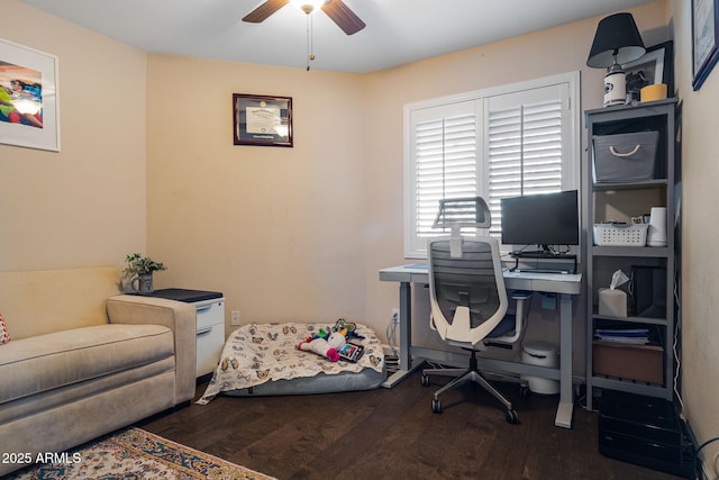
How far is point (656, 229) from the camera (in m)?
2.180
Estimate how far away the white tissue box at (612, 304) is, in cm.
230.9
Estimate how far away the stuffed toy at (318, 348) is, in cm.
305.7
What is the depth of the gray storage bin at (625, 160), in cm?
224.4
